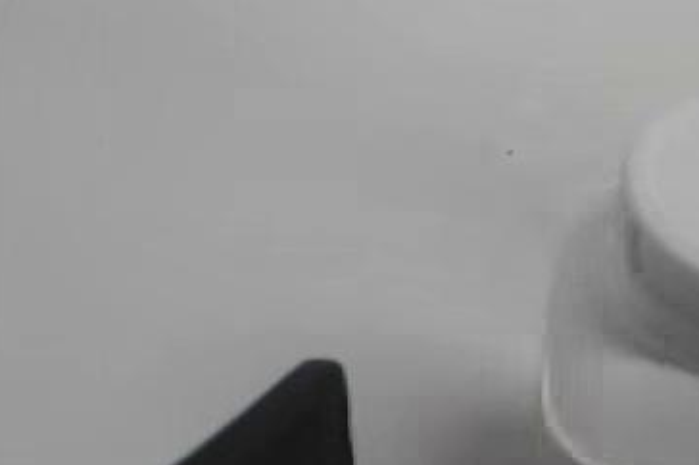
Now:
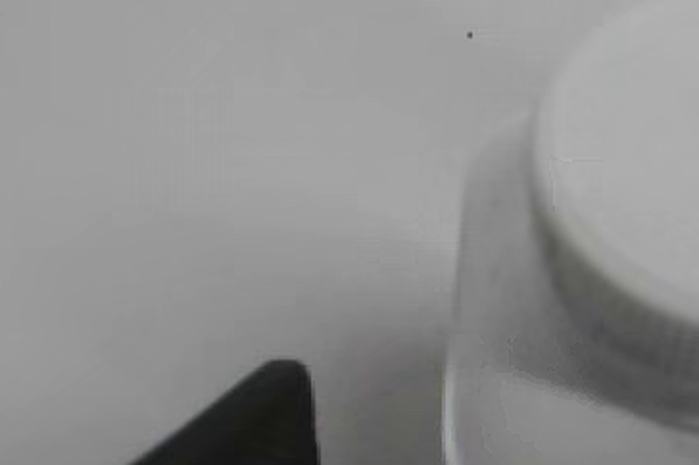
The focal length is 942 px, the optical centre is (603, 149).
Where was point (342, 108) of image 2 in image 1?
[389, 207]
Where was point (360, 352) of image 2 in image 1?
[428, 400]
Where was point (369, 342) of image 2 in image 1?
[435, 392]
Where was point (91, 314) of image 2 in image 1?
[200, 390]
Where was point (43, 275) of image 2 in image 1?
[156, 364]
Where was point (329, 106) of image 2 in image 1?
[378, 207]
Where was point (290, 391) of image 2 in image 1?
on the gripper
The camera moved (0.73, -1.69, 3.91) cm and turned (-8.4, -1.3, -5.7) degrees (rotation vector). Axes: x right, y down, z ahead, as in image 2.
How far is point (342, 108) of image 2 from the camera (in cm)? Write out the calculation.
Same point in image 1: (389, 207)
Lens distortion: small
Without the rotation = (389, 207) rotated by (8.4, 1.3, 5.7) degrees = (413, 48)
Disparity in x = 413 − 342 = 71 px
Pixels from centre = 413 − 603 = -190 px
Depth = (focal length × move right − pixels from centre × move ahead) / disparity = (942 × 0.73 − (-190) × 3.91) / 71 = (687.66 − (-742.9)) / 71 = 1430.56 / 71 = 20.1 cm
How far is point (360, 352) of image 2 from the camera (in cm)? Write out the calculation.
Same point in image 1: (428, 400)
Lens distortion: small
Without the rotation = (428, 400) rotated by (8.4, 1.3, 5.7) degrees = (438, 239)
Disparity in y = 239 − 352 = -113 px
Pixels from centre = 239 − 149 = 90 px
Depth = (focal length × move down − pixels from centre × move ahead) / disparity = (942 × (-1.69) − 90 × 3.91) / (-113) = (-1591.98 − 351.9) / (-113) = -1943.88 / (-113) = 17.2 cm
